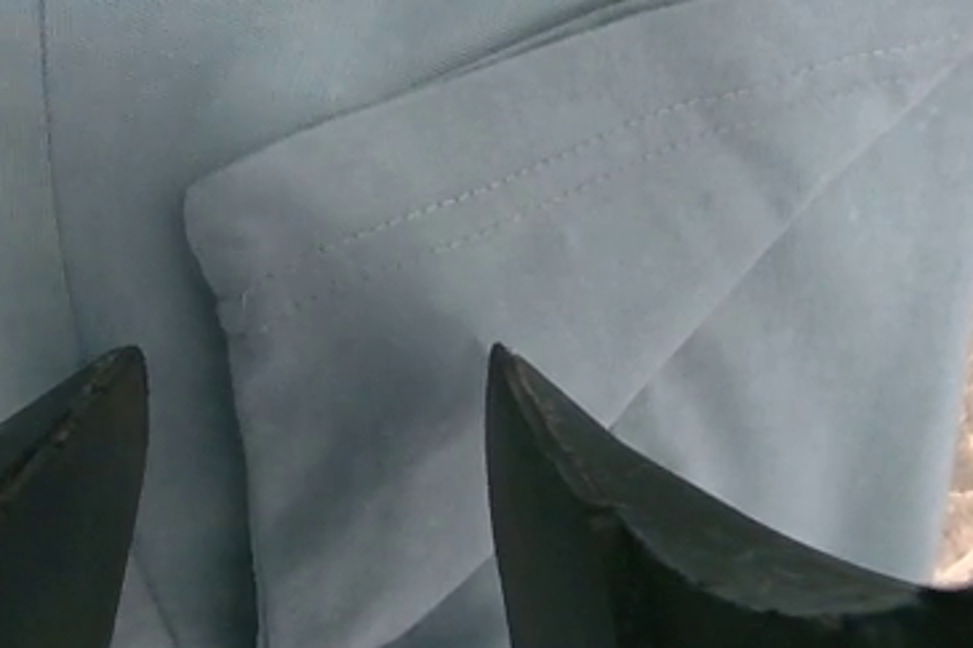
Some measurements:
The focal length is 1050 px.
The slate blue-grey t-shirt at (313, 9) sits 6.2 inches from the camera.
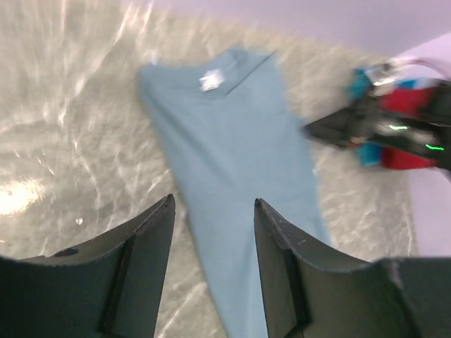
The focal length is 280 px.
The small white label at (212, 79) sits 16.5 inches from the camera.
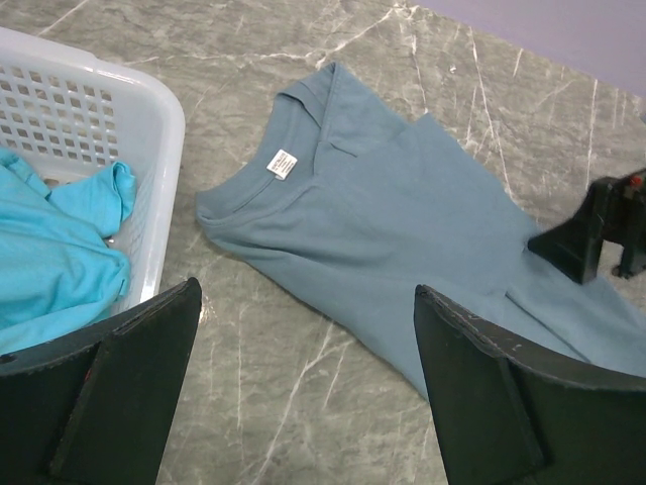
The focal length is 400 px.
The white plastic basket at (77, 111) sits 10.6 inches from the camera.
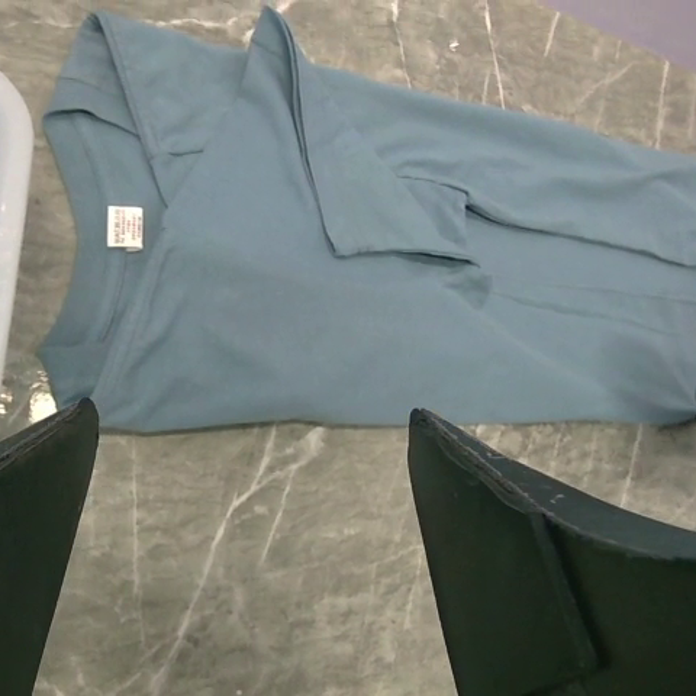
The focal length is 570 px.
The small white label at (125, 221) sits 13.6 inches from the camera.
